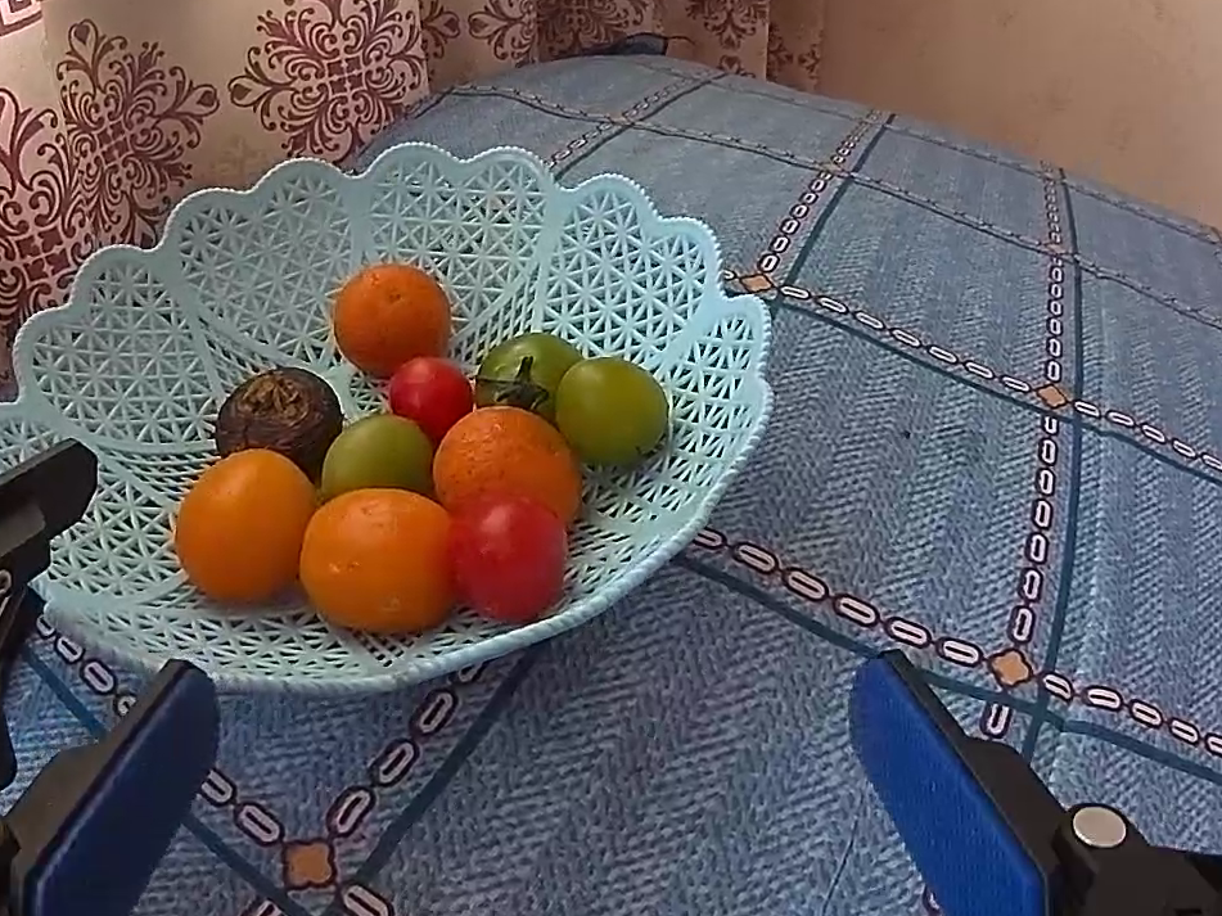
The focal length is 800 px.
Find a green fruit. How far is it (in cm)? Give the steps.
Position in the image: (608, 405)
Edges: (555, 411), (667, 411)
Size in pixels = 667 - 555 = 112 px
Physical size ≈ 2.9 cm
Distance from the camera = focal length * physical size / size in pixels = 800 * 2.9 / 112 = 20.7 cm
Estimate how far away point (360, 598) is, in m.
0.18
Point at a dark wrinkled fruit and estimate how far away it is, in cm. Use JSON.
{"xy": [287, 410], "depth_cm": 21.9}
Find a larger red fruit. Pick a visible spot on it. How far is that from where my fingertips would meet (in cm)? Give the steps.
Where the fingertips would meet: at (539, 657), depth ≈ 12.9 cm
Larger red fruit: at (509, 550), depth ≈ 16.7 cm
Ahead = object depth - fingertip depth = 16.7 - 12.9 = 3.8 cm
Right of the fingertips ≈ -0.6 cm
Down from the fingertips ≈ -1.3 cm
Total distance = sqrt(ahead^2 + right^2 + down^2) = sqrt(3.8^2 + (-0.6)^2 + (-1.3)^2) = 4.1 cm
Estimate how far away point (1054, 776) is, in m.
0.15
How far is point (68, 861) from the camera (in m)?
0.06
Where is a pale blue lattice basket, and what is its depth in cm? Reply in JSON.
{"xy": [130, 370], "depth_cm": 23.6}
